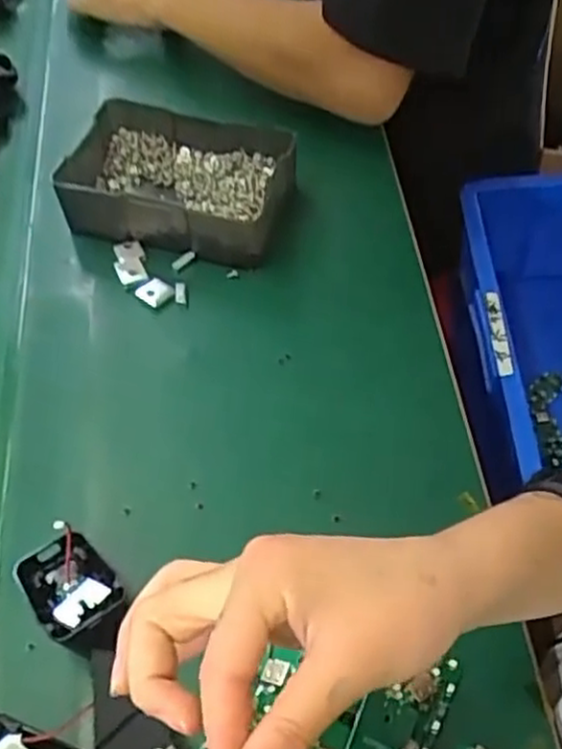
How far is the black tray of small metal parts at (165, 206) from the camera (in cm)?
58.2
